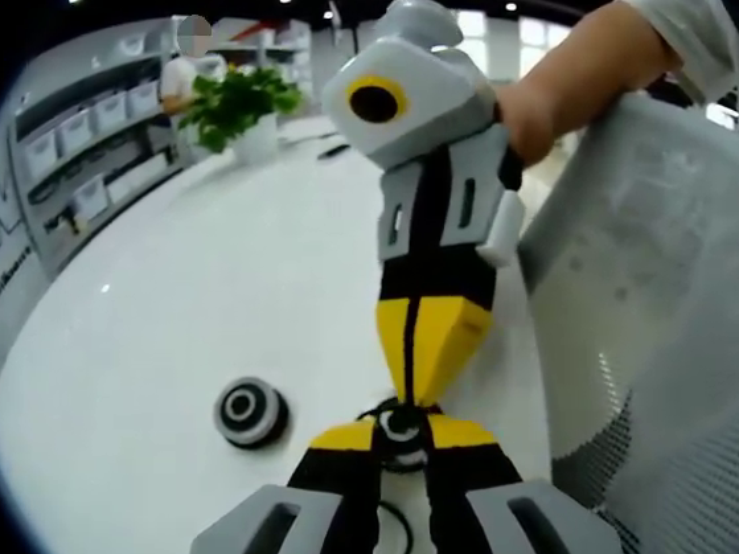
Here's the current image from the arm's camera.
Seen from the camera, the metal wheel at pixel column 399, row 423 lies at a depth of 12.0 cm.
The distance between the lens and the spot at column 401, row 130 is 12.3 cm.
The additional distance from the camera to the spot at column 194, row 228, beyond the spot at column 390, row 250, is 25.5 cm.
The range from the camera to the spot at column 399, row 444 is 11.1 cm.
